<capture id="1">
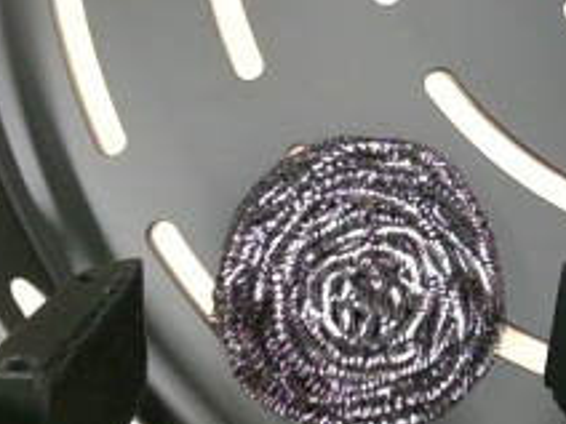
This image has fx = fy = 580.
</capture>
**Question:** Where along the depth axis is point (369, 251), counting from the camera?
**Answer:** about 0.11 m

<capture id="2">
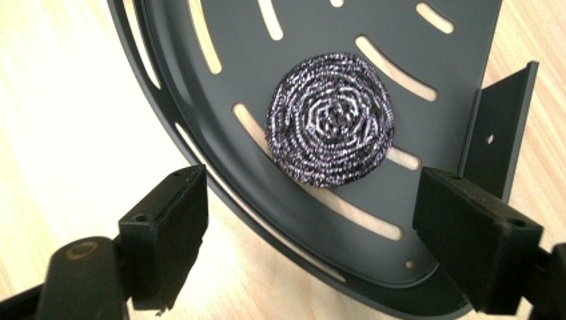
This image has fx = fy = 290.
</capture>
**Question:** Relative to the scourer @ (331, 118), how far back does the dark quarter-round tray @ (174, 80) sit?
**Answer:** about 0.04 m

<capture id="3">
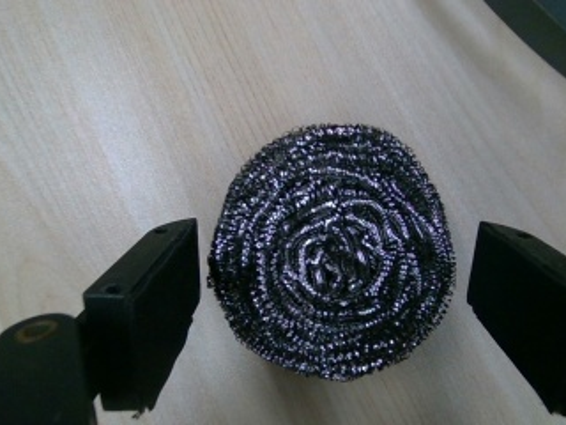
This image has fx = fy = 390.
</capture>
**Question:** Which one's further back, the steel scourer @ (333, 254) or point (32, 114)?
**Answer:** point (32, 114)

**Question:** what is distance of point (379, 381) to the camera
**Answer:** about 0.12 m

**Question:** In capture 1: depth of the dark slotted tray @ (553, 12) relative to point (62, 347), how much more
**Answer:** about 0.08 m

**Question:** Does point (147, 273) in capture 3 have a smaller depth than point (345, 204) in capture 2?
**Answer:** yes

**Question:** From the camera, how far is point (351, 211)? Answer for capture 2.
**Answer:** about 0.16 m

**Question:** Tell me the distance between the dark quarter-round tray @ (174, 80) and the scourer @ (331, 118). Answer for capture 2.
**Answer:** about 0.10 m

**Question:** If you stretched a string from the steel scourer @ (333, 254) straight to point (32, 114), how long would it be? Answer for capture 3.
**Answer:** about 0.11 m

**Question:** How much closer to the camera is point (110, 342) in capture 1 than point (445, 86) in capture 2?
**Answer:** 0.08 m

